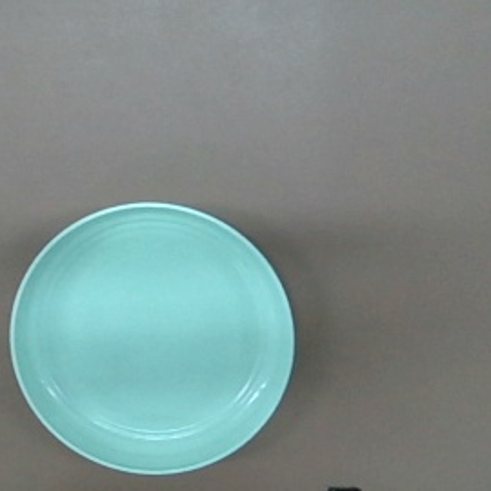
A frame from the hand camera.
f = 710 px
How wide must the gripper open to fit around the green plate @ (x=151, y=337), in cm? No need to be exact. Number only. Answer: 20
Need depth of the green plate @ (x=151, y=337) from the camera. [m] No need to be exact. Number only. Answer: 0.51
